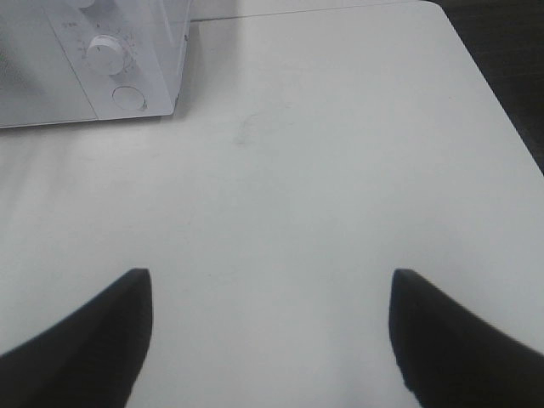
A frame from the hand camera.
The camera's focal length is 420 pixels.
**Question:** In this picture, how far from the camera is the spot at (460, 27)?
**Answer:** 1957 millimeters.

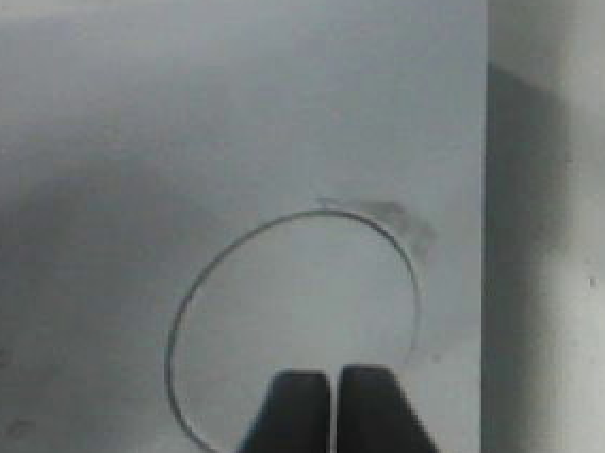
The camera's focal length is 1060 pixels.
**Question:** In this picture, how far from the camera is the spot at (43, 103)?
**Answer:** 111 millimeters.

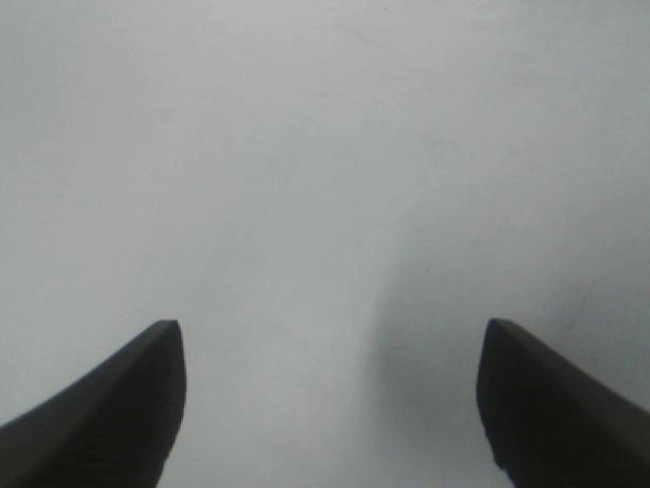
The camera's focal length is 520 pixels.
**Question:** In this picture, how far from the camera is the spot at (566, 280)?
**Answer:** 219 millimeters.

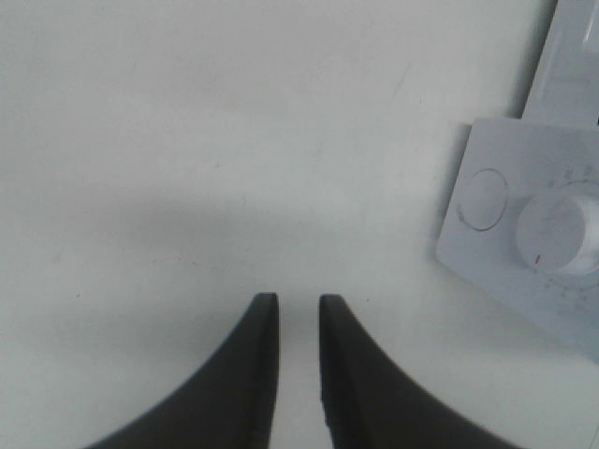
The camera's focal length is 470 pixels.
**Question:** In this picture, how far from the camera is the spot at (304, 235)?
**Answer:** 296 millimeters.

